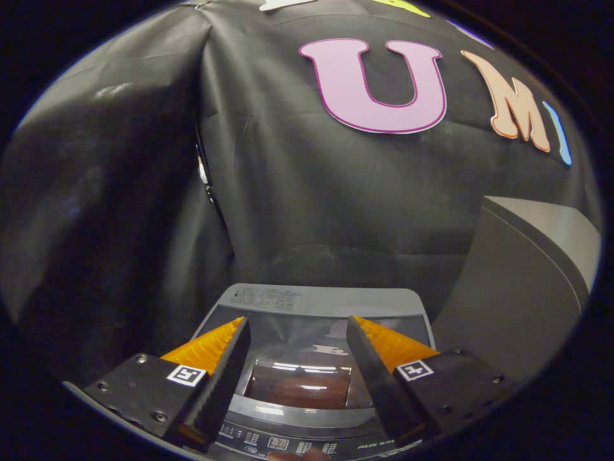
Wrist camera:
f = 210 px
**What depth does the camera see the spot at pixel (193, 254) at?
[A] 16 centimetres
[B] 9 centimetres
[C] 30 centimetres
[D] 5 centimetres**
[C] 30 centimetres

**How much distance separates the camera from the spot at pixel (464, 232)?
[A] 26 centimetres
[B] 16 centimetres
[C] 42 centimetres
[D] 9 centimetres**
[A] 26 centimetres

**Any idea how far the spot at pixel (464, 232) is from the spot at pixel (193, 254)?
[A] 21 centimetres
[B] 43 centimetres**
[B] 43 centimetres

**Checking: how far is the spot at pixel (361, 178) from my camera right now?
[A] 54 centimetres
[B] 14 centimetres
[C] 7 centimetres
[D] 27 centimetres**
[D] 27 centimetres

